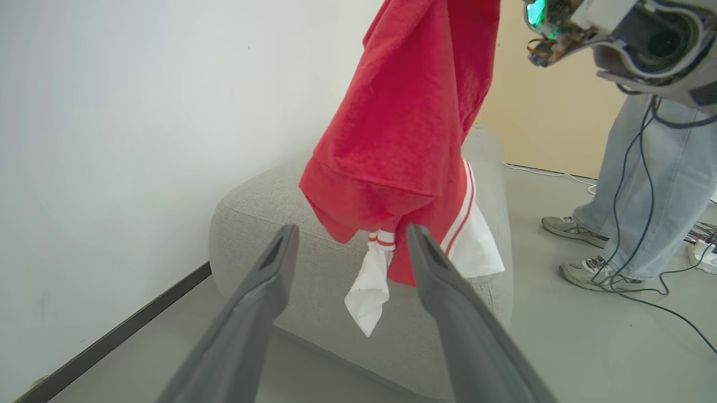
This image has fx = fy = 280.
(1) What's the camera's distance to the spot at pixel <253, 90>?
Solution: Roughly 30.0 inches
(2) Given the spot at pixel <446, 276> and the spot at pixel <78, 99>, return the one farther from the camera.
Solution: The spot at pixel <78, 99>
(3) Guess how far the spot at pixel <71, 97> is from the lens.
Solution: Roughly 16.3 inches
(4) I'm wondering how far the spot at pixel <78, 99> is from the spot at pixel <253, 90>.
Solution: Roughly 15.8 inches
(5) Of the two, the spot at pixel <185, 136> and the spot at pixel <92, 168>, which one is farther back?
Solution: The spot at pixel <185, 136>
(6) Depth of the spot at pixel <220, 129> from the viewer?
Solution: Roughly 27.5 inches
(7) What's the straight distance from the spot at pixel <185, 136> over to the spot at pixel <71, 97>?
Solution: Roughly 8.6 inches
